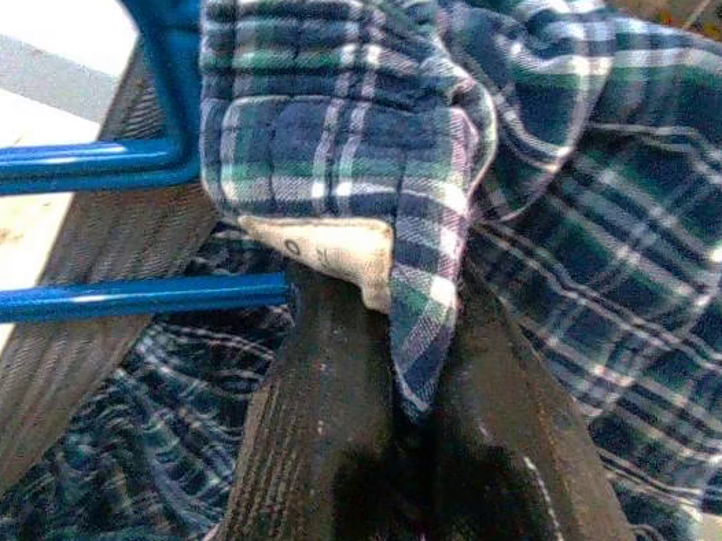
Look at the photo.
The point at (125, 161) — depth?

9.8 centimetres

Looking at this photo, is the point at (40, 54) or the point at (401, 122) farther from where the picture was taken?

the point at (40, 54)

Determine whether the point at (680, 173) or the point at (459, 360) is closer to the camera.

the point at (459, 360)

Estimate how far from the lens the point at (643, 280) is.

9.5 centimetres

